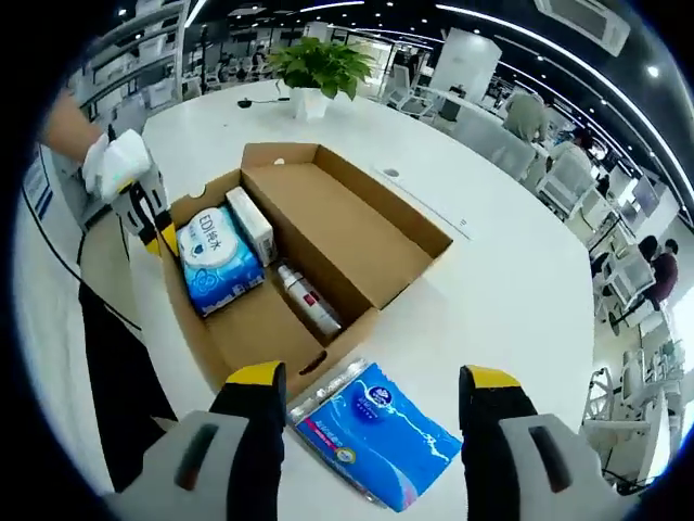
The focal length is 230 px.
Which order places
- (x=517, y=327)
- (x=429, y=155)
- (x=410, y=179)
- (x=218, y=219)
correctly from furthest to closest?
1. (x=429, y=155)
2. (x=410, y=179)
3. (x=517, y=327)
4. (x=218, y=219)

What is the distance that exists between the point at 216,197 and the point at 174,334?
21.2cm

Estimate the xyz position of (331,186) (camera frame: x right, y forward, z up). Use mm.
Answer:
(-53, 353, 129)

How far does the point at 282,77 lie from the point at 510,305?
92.3 centimetres

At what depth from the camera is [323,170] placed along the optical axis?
389 mm

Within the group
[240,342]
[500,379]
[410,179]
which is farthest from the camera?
[410,179]

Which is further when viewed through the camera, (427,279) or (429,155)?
(429,155)

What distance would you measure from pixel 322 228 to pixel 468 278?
10.61 inches

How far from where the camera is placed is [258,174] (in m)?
0.298

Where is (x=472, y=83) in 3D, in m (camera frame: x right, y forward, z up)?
(2.362, 3.375, 3.990)

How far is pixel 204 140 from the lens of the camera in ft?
1.732

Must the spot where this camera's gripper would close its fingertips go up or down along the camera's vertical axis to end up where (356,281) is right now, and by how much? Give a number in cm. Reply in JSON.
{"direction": "up", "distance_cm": 4.0}

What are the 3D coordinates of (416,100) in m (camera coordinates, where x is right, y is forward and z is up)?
(0.638, 2.182, 1.994)

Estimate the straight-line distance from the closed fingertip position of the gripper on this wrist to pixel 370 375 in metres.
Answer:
0.077

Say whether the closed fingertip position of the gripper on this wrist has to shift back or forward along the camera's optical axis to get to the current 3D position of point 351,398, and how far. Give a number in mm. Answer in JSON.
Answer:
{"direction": "forward", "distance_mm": 46}

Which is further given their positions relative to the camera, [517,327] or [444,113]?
[444,113]

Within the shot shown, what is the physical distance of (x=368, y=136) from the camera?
0.679 metres

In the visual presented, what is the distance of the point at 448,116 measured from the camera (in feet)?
12.026

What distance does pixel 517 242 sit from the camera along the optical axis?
48.8cm

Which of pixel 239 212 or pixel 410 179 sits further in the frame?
pixel 410 179

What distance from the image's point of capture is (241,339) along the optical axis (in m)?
0.242

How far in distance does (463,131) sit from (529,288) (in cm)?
106.2

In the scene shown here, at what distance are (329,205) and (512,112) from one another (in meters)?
2.600

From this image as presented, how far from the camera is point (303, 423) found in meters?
0.157

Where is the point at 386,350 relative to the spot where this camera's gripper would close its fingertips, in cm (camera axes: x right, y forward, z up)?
(1.7, 14.7, -5.1)

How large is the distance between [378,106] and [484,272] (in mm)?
1069

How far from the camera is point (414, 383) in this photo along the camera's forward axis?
0.253 metres
